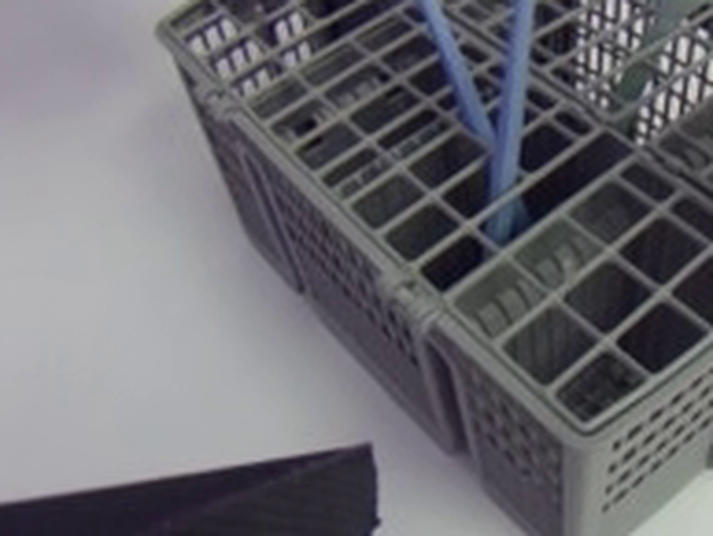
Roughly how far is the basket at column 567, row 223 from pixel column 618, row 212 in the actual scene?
1.7 centimetres
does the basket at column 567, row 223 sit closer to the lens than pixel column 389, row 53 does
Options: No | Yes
Yes
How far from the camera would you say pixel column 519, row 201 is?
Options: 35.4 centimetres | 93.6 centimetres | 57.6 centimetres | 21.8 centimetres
21.8 centimetres
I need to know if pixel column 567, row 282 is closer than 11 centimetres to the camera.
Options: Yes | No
No
